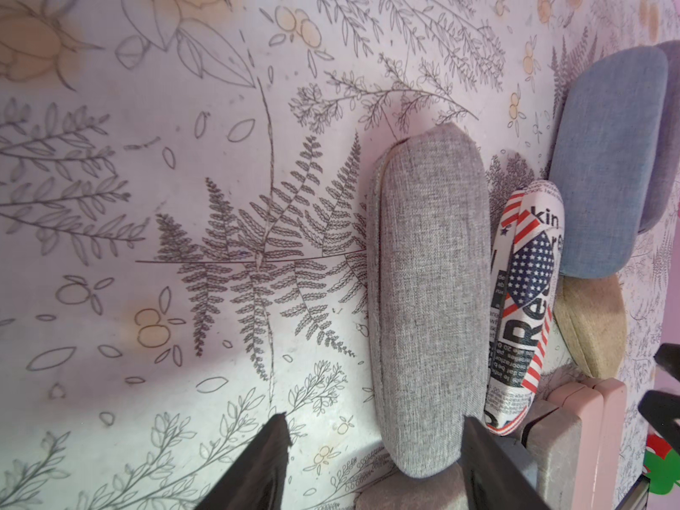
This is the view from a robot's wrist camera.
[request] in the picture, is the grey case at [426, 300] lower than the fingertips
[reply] No
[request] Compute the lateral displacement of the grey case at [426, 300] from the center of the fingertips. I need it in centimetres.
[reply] Right by 2.0 cm
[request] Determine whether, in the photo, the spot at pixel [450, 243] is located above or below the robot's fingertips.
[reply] Above
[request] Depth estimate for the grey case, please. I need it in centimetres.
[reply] 13.1 cm
